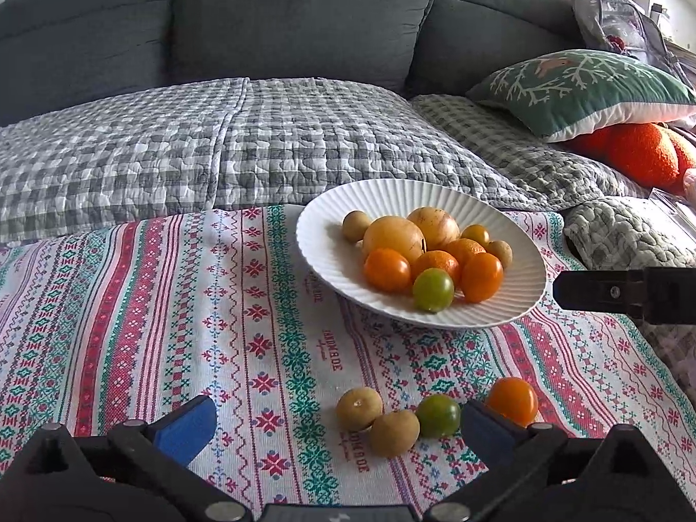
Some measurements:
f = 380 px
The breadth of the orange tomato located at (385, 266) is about 3.4 centimeters.
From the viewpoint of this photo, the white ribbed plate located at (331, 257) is 29.1 centimeters away.
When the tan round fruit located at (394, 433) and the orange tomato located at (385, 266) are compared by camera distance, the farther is the orange tomato.
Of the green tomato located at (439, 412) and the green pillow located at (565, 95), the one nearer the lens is the green tomato.
